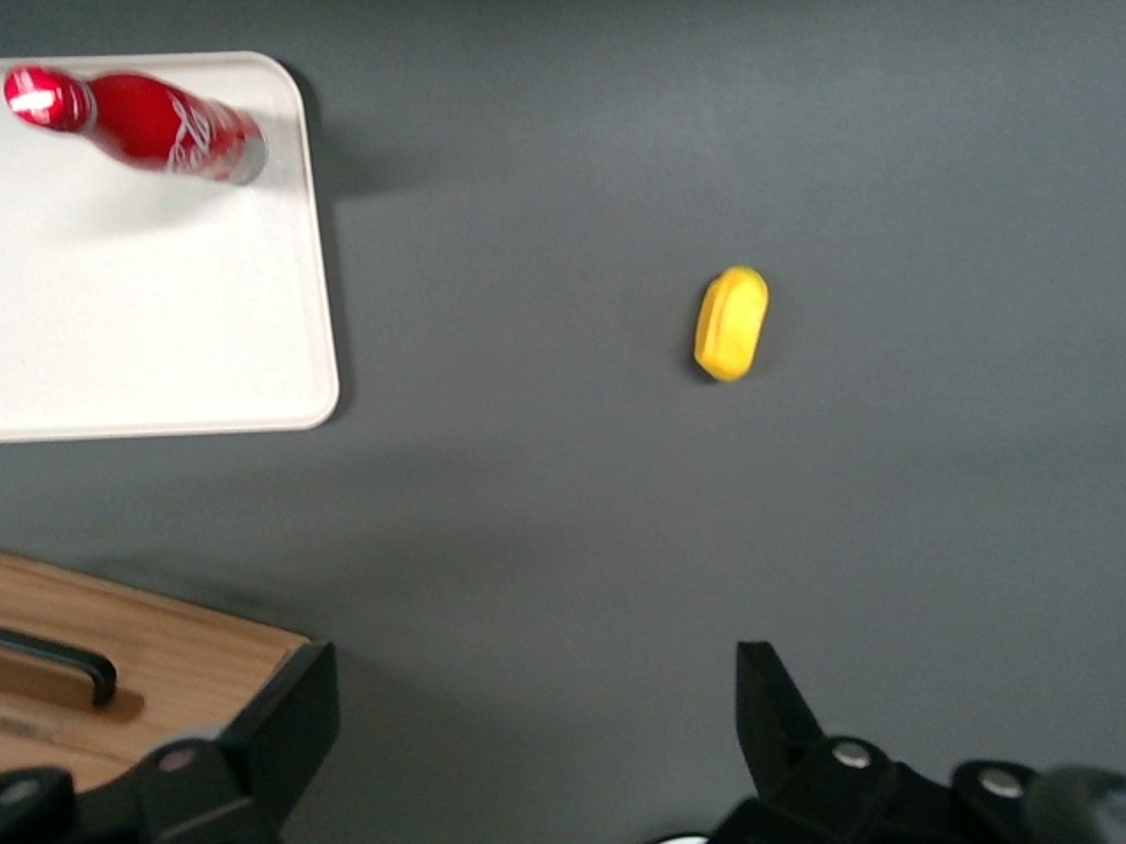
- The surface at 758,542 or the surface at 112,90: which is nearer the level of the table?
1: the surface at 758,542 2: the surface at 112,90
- 1
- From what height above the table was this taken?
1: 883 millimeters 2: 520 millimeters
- 2
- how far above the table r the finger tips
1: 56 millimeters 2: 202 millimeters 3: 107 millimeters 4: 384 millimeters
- 4
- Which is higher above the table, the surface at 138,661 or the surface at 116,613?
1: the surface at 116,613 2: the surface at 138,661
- 2
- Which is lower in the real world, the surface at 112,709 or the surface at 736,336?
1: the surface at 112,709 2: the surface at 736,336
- 2
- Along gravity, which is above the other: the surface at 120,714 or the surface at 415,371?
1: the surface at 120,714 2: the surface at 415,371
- 1
